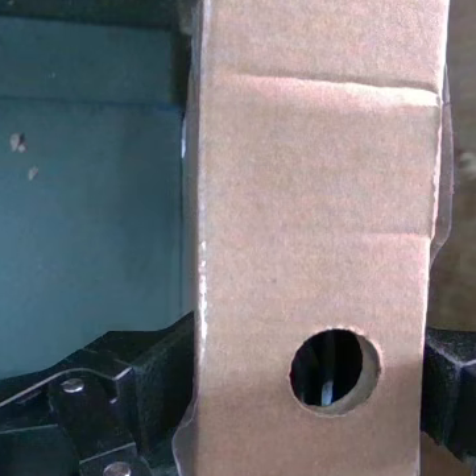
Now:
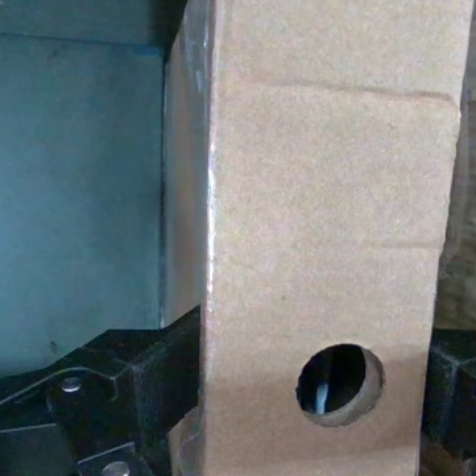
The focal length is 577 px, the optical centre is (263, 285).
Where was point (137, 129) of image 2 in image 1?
[161, 174]
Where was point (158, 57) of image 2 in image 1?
[178, 114]
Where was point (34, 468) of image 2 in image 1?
on the gripper
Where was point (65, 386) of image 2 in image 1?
on the gripper
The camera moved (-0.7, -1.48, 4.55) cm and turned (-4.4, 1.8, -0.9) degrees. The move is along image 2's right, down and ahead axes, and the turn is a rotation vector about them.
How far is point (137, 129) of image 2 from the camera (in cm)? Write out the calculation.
In image 1: (161, 174)
Lens distortion: small
Corrected for the turn = (161, 174) rotated by (4.4, -1.8, 0.9) degrees = (142, 125)
Parallax in x = 142 - 137 = 5 px, too small to triangulate
Depth: about 28.4 cm
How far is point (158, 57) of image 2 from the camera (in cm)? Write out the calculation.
In image 1: (178, 114)
Lens distortion: small
Corrected for the turn = (178, 114) rotated by (4.4, -1.8, 0.9) degrees = (160, 62)
Parallax in y = 62 - 57 = 5 px, too small to triangulate
Depth: about 27.6 cm
